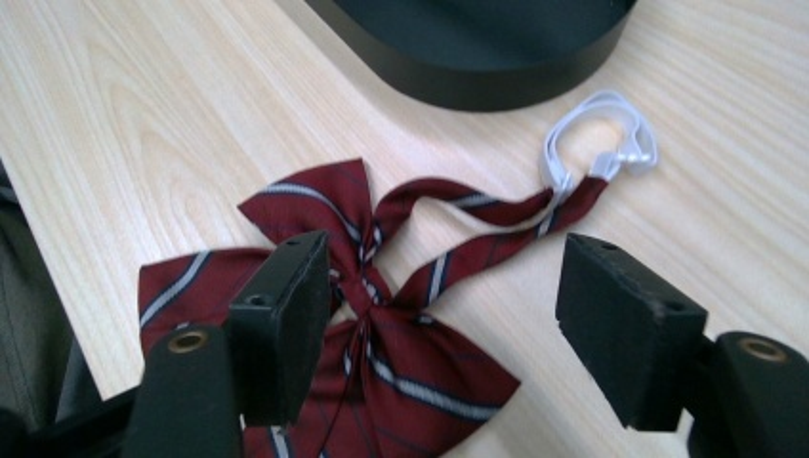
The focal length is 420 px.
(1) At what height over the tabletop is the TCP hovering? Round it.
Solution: 3 inches
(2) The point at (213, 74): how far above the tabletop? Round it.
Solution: 0 inches
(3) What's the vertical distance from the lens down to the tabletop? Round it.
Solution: 7 inches
